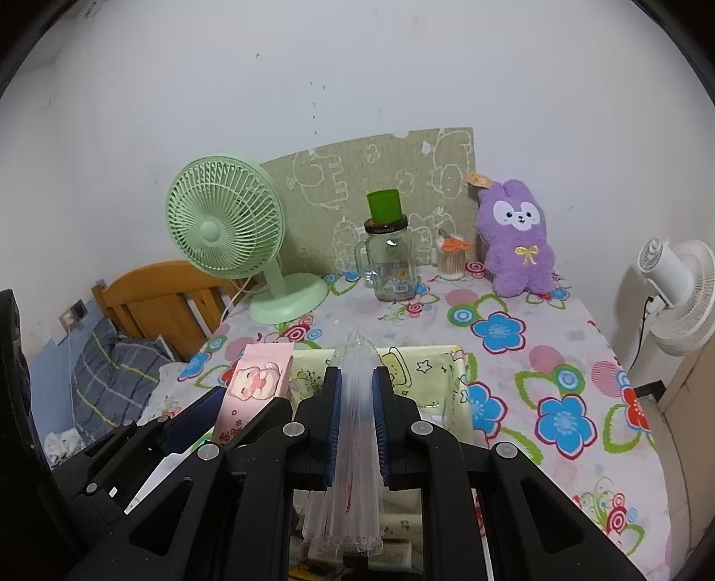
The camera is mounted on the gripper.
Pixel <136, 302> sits 82.3 centimetres from the camera.
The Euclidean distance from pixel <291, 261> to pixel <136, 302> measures 72.3 centimetres.
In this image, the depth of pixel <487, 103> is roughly 37.0 centimetres.
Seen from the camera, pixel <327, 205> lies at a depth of 55.4 centimetres.
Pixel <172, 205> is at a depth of 35.6 centimetres.
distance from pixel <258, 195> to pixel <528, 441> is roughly 45.3 centimetres
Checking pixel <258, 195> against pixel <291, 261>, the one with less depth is pixel <258, 195>.
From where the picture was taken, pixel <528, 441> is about 21.6 centimetres away.
